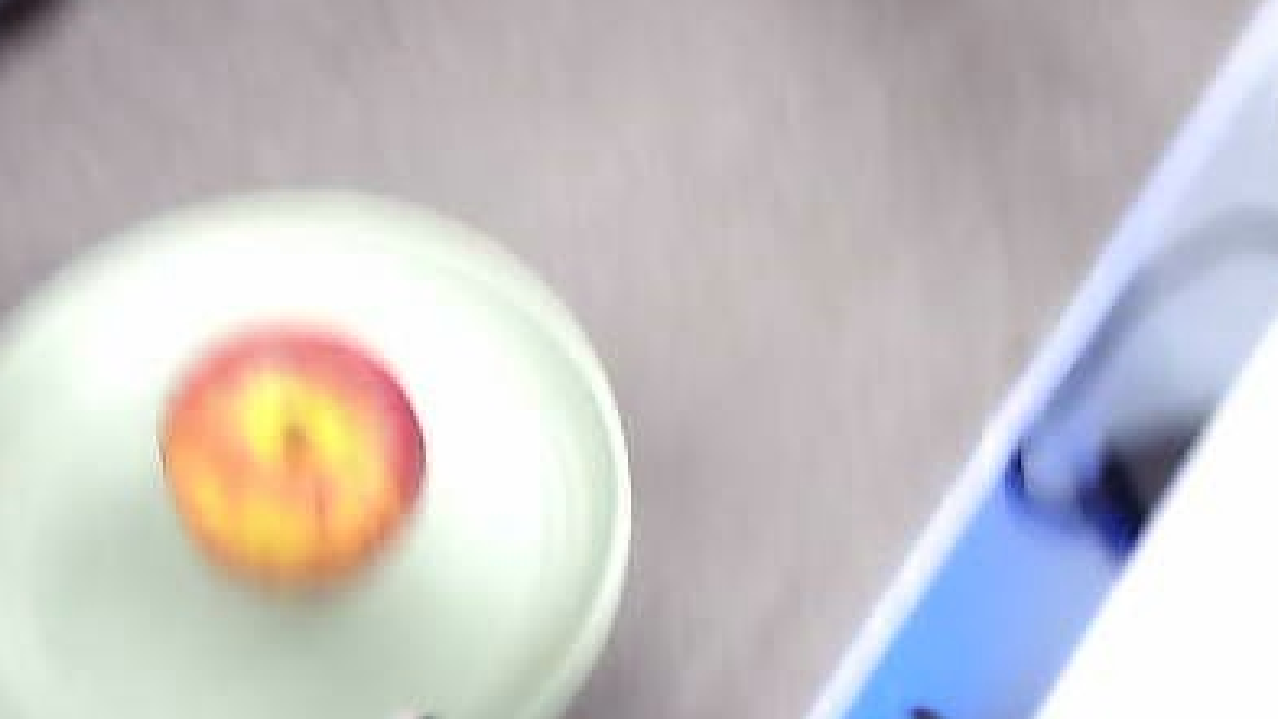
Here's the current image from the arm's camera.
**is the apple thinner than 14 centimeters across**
yes

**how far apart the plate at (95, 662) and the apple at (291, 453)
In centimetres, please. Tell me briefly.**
Close to 10 centimeters.

